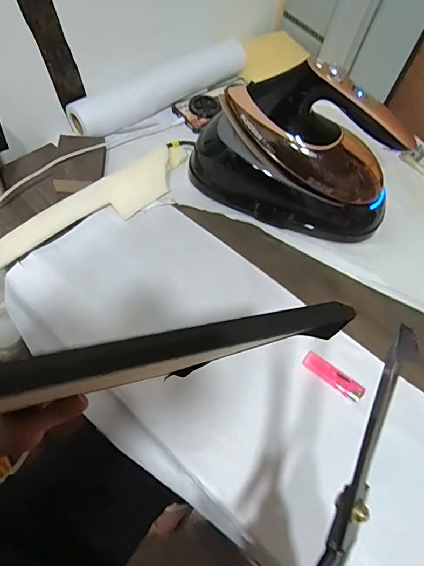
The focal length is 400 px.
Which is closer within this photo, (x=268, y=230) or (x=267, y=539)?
(x=267, y=539)

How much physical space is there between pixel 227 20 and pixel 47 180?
0.513 m

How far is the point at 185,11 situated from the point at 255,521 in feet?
2.752

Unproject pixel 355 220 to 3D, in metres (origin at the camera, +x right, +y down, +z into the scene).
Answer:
(0.216, -0.093, 0.610)

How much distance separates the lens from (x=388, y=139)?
528mm

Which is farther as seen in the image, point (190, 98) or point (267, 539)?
point (190, 98)

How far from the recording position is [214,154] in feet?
1.984

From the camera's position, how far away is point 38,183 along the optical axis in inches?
24.10

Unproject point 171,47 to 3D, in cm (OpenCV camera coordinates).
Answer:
(-8.1, -46.6, 81.0)

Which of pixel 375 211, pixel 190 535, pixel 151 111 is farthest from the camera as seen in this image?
pixel 190 535

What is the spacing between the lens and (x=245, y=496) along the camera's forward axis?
1.351 ft

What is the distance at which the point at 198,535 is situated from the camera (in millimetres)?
903

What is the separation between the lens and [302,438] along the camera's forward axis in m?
0.450

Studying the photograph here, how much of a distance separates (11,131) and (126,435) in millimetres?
481

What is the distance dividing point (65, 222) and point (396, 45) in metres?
0.623

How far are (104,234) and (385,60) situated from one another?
1.891 feet

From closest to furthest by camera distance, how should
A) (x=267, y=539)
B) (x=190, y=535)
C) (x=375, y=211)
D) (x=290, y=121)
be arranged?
(x=267, y=539) → (x=290, y=121) → (x=375, y=211) → (x=190, y=535)

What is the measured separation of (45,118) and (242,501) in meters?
0.606

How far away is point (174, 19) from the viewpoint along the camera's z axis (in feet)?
2.528

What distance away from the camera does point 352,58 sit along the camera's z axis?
76.2 centimetres

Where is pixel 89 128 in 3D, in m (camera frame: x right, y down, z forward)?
(-0.198, -0.249, 0.655)

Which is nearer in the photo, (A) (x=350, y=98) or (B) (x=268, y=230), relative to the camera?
(A) (x=350, y=98)

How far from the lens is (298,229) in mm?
602
